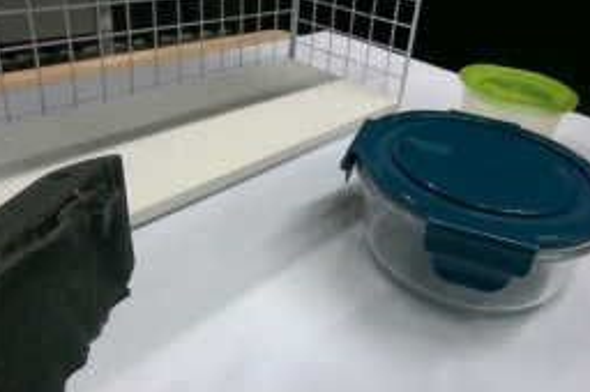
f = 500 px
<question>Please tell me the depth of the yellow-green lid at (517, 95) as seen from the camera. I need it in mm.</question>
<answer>432 millimetres</answer>
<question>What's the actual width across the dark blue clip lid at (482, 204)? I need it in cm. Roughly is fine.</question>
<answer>13 centimetres</answer>
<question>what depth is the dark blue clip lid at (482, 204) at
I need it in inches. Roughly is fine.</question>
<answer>10 inches</answer>
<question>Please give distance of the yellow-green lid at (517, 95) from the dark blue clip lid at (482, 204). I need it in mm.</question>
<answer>223 millimetres</answer>
